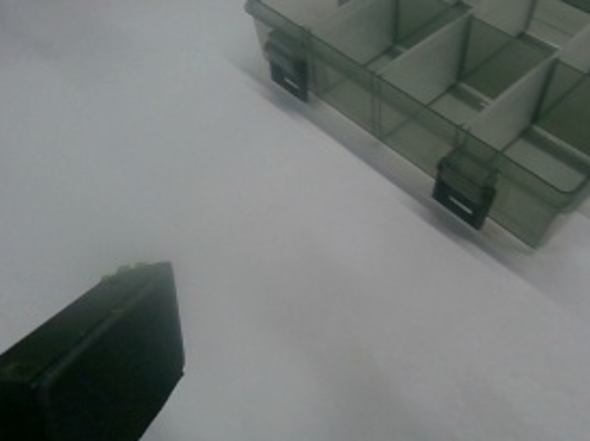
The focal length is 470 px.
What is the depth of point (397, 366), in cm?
18.2
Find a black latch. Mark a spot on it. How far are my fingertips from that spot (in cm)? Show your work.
Where the fingertips would meet: pixel (400, 284), depth ~ 11.2 cm
Black latch: pixel (464, 188), depth ~ 19.1 cm
Forward = object depth - fingertip depth = 19.1 - 11.2 = 7.9 cm
Right of the fingertips ~ 3.2 cm
Down from the fingertips ~ -3.5 cm
Distance = sqrt(forward**2 + right**2 + down**2) = sqrt(7.9**2 + 3.2**2 + (-3.5)**2) = 9.2 cm
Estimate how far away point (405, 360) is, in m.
0.183
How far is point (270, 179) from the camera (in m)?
0.232
